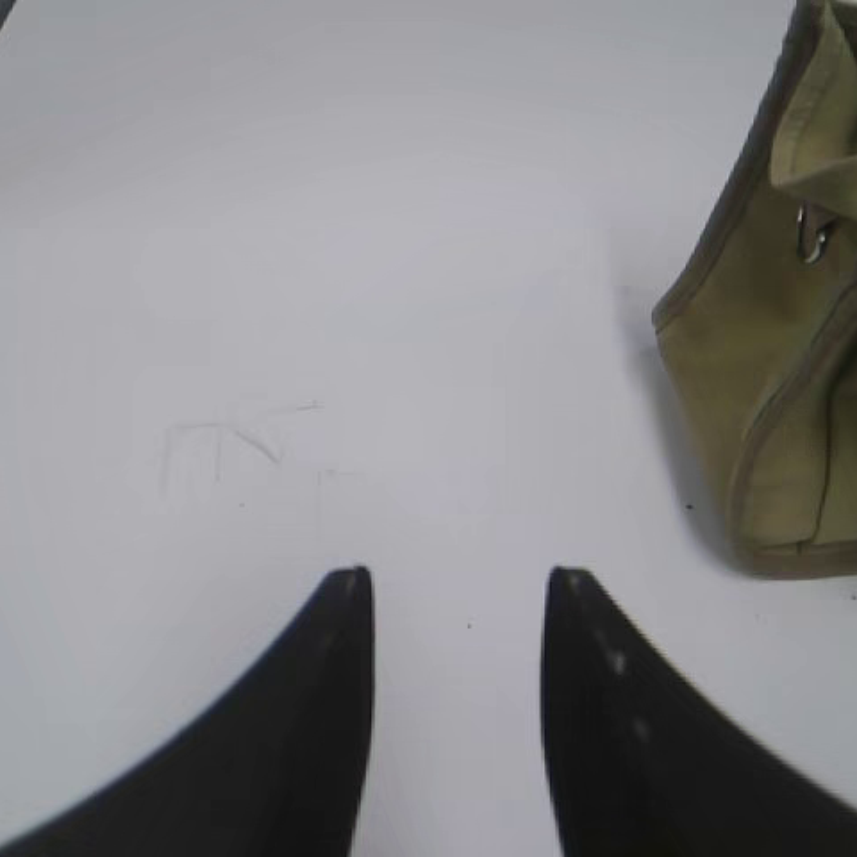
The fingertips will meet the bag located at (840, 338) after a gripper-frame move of 8.5 centimetres right, 1.8 centimetres up and 8.7 centimetres forward.
